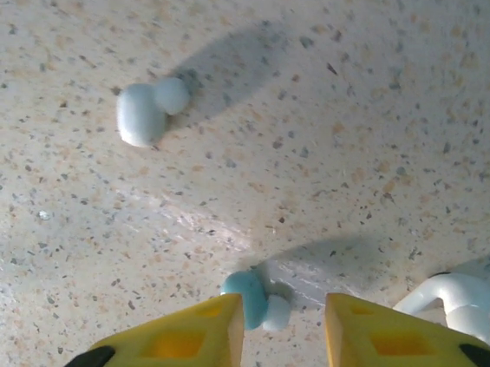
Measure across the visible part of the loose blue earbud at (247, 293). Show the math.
Actual span ≈ 2.0 cm
Endpoints: (233, 273), (265, 319)
Apparent span = √((265 − 233)² + (319 − 273)²) = 56 px
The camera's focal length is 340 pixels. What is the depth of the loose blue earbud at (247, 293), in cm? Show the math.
Depth = focal length × actual span ÷ apparent span = 340 × 2.0 ÷ 56 = 12.1 cm
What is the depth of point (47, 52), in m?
0.12
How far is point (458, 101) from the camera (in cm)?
10.6
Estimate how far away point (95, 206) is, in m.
0.14
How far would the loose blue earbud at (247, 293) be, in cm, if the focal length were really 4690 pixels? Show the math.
Depth = focal length × actual span ÷ apparent span = 4690 × 2.0 ÷ 56 = 167.5 cm
